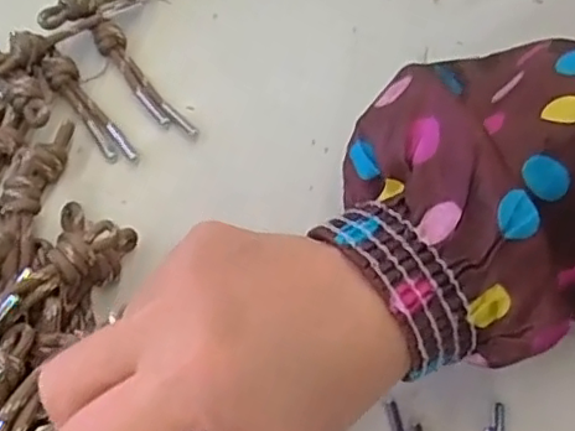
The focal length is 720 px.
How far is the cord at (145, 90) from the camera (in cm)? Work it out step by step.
Opposite edges: (101, 20), (192, 138)
Real span ≈ 7.5 cm
Span in the image = √((192 - 101)² + (138 - 20)²) = 149 px
Depth = focal length · real span / span in the image = 720 · 7.5 / 149 = 36.2 cm
